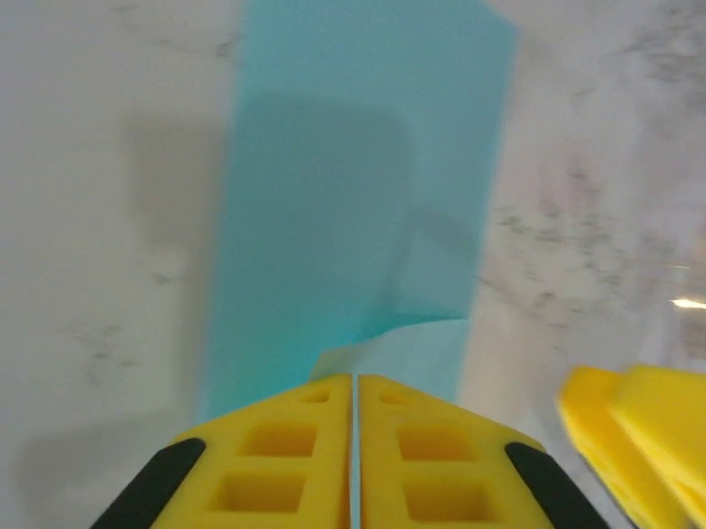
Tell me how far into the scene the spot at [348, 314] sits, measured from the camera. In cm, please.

12.4 cm

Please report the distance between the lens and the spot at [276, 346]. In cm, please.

11.2 cm

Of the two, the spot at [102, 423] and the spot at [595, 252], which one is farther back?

the spot at [595, 252]

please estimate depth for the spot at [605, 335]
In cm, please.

23.2 cm

